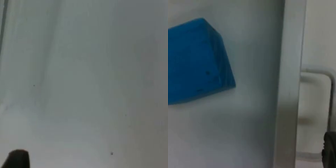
From the camera, how far is the spot at [145, 8] in cm? Tell me briefly.
Close to 35.3 cm.
What's the depth of the spot at [163, 41] in this frame in cm? Tell me briefly.
Close to 34.8 cm.
From where this photo was taken, how far away is the spot at [8, 148] in cm? Tell me briefly.
33.6 cm, roughly.
What is the depth value of the spot at [142, 78] in cm? Answer in a sentence.
It's about 34.3 cm away.
Camera-to-spot at [52, 58] range in cm? Answer in a sentence.
It's roughly 34.8 cm from the lens.
In this picture, how far from the camera is the spot at [147, 133] in cm? Tell me briefly.
Estimated at 33.6 cm.
